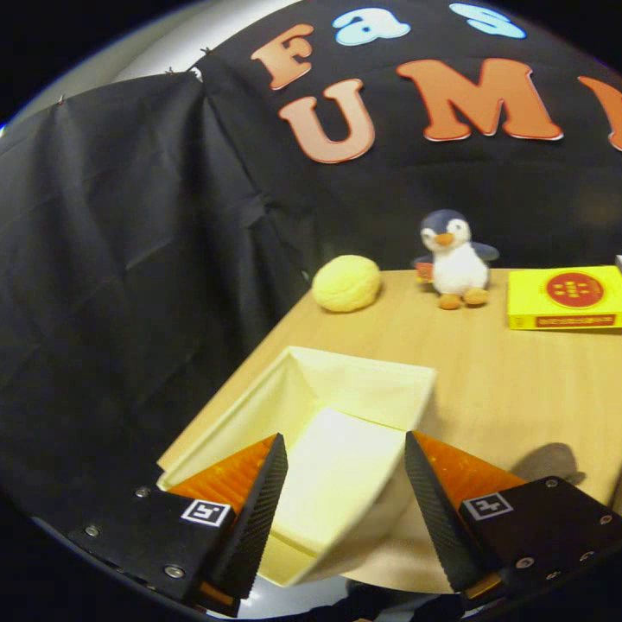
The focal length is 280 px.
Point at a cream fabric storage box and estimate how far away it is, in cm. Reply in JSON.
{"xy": [358, 367], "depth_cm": 29.1}
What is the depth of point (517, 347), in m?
0.412
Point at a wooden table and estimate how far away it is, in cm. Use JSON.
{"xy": [538, 389], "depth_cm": 33.3}
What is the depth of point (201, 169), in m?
0.811
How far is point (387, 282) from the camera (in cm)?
72.2
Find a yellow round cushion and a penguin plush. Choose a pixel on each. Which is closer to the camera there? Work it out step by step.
Yellow round cushion: at (345, 282), depth ≈ 61.4 cm
Penguin plush: at (457, 259), depth ≈ 52.6 cm
Comparison: 52.6 < 61.4
Answer: penguin plush
